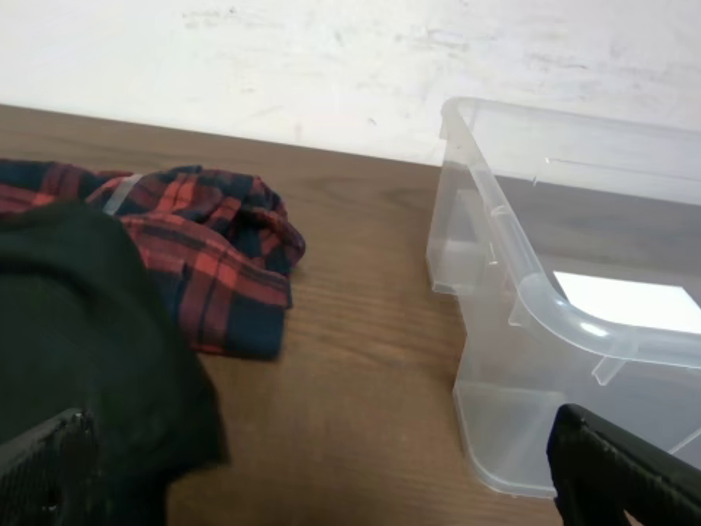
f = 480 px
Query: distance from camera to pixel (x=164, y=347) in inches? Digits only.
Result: 9
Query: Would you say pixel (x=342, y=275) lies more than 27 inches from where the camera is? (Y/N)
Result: N
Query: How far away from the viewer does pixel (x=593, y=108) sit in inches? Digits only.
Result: 23
